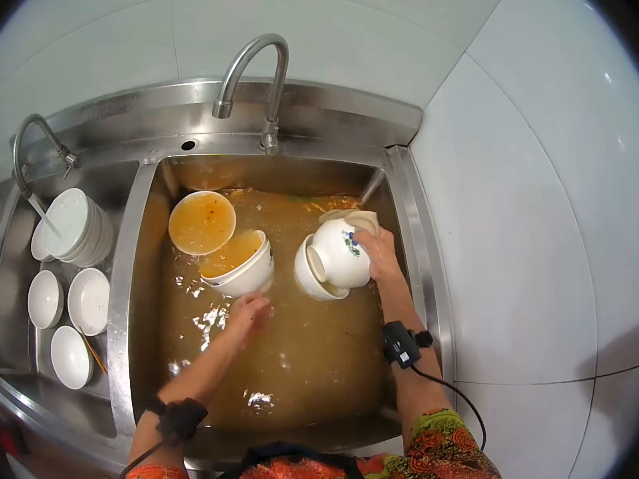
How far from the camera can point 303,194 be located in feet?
2.05

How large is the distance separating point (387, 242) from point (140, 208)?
46.6 cm

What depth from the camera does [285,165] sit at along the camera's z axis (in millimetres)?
564

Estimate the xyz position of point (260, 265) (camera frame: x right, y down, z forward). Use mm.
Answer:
(-120, 53, 487)

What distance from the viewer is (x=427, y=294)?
435 mm

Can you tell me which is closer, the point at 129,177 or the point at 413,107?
the point at 129,177

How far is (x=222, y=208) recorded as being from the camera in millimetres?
557

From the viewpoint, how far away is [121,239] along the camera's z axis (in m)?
0.34

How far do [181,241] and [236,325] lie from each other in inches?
10.39

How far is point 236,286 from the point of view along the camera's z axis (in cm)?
46.9

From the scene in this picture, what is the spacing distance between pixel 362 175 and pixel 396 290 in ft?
1.10

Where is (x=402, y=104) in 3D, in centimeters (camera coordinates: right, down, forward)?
(20.4, -33.0, 50.8)

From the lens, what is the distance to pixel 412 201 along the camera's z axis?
50.6 centimetres

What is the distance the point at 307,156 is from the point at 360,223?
8.12 inches

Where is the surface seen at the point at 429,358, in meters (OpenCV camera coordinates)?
(0.173, 0.180, 0.318)

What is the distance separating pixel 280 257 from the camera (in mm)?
563

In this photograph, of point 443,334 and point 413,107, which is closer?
point 443,334

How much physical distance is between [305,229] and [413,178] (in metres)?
0.29

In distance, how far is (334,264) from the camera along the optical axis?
0.49 m

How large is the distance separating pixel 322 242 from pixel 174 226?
350 mm

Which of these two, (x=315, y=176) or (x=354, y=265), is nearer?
(x=354, y=265)
